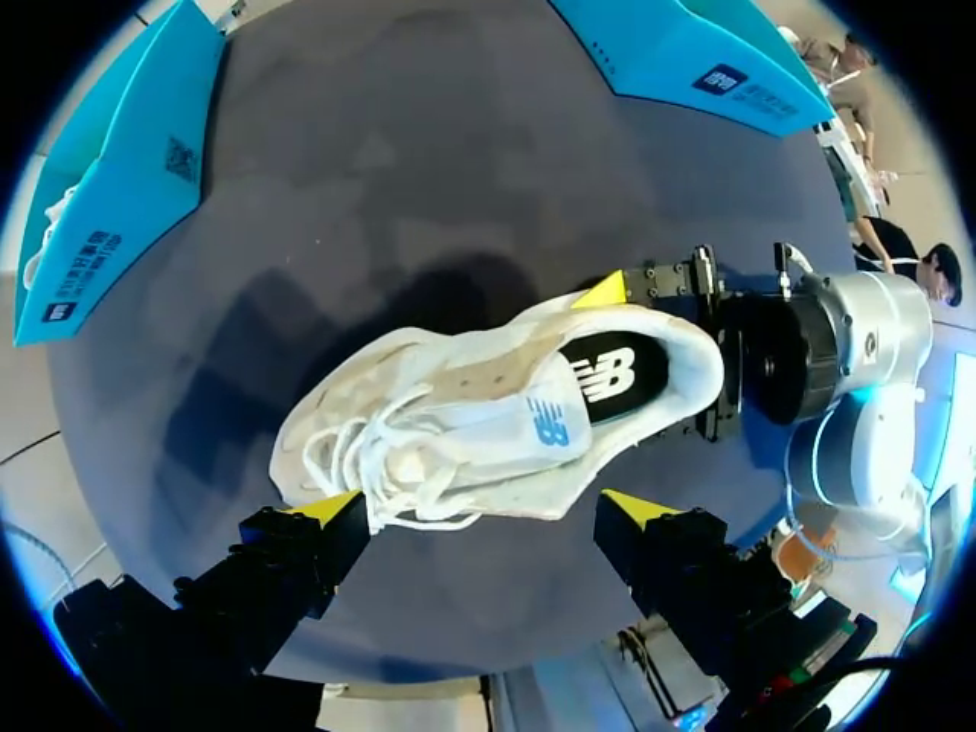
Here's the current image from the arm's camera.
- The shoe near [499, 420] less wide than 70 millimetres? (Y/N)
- N.
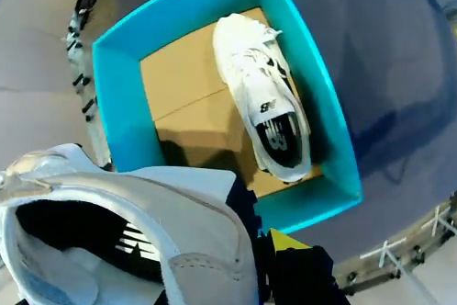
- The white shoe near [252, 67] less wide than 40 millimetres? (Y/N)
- N.
